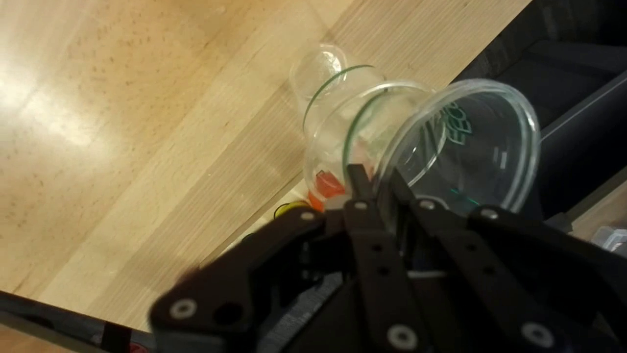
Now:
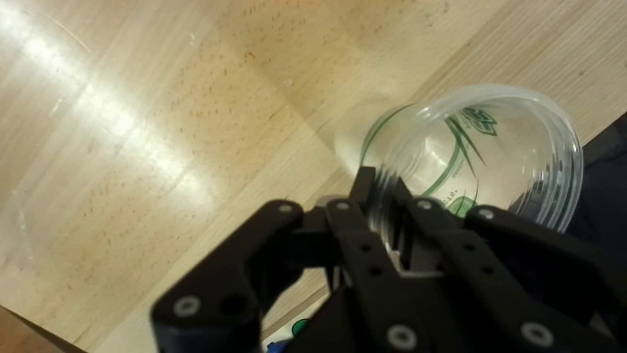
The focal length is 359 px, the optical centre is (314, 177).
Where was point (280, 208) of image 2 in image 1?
on the gripper
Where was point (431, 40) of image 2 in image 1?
out of view
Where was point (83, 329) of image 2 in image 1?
[22, 277]
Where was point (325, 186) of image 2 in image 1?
[262, 111]
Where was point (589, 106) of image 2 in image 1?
[470, 33]
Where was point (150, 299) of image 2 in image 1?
[95, 237]
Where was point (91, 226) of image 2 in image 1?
[17, 169]
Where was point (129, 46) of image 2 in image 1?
out of view
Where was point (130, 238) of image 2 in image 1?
[65, 177]
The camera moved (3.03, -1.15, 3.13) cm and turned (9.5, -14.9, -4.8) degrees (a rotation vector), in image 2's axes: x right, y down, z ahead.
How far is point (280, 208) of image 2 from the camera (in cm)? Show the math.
In image 1: it moves with the camera, so can't triangulate
Depth ≈ 12.2 cm
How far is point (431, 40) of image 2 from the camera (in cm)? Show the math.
In image 1: out of view, so can't triangulate
Depth ≈ 24.2 cm
